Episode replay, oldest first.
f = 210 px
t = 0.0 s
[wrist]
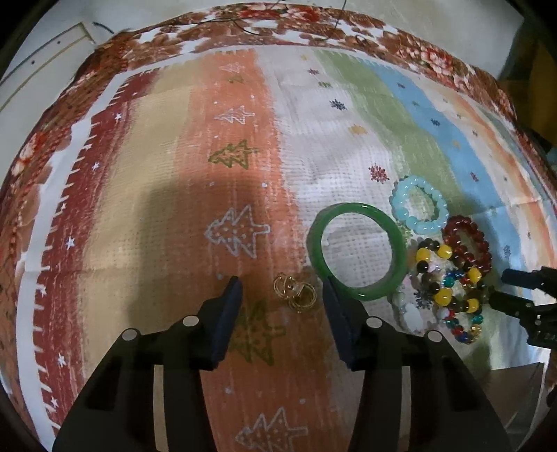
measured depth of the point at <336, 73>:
28cm
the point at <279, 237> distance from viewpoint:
14cm
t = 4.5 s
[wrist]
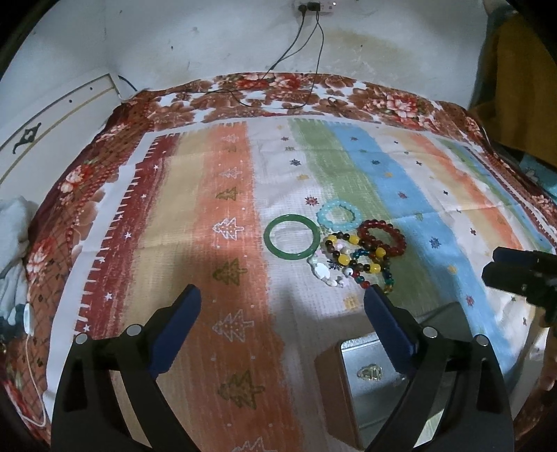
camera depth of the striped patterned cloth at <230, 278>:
24cm
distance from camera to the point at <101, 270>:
22cm
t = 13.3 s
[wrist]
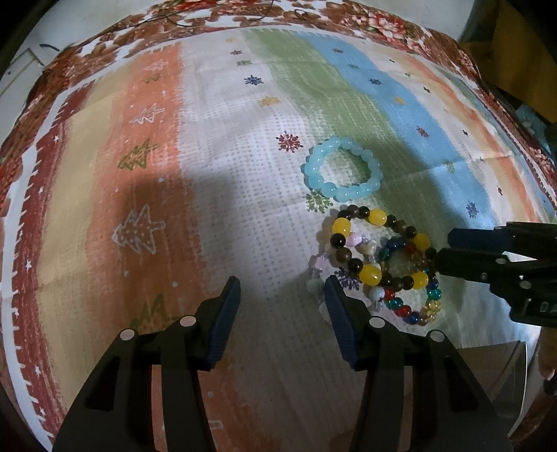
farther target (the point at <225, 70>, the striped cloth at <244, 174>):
the point at <225, 70>
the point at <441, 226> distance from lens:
16cm
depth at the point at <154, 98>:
18cm
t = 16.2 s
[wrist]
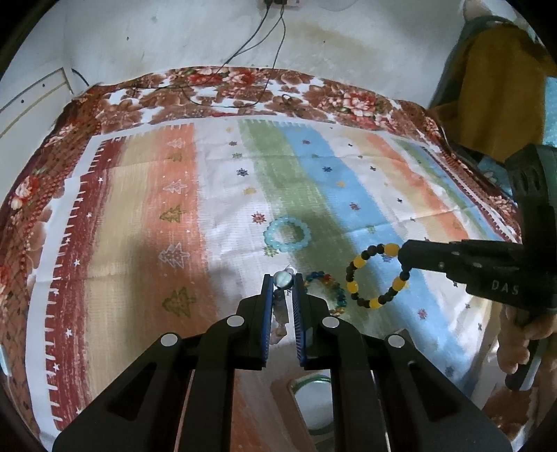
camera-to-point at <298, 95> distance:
74cm
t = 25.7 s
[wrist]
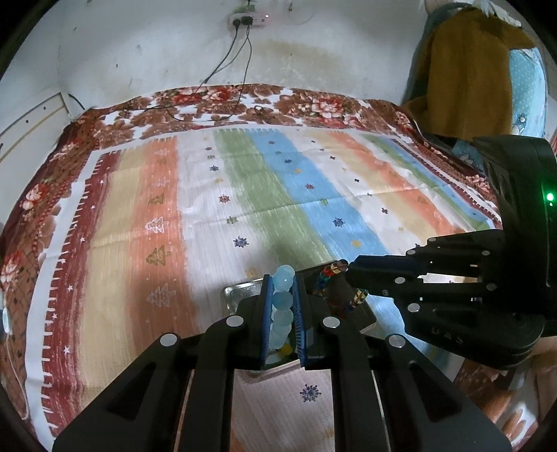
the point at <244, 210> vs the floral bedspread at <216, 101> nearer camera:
the point at <244, 210>
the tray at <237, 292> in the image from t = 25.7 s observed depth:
20cm
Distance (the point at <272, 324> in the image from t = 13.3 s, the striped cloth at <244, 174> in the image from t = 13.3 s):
11cm
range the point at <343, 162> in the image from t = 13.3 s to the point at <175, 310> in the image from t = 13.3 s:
17cm
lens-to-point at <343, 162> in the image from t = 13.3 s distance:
17cm
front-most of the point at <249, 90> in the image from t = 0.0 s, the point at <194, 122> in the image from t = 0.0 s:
the point at <194, 122> in the image from t = 0.0 s
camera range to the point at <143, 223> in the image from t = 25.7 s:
32cm
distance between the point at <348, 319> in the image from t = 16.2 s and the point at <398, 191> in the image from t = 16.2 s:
37cm
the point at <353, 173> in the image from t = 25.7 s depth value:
55cm
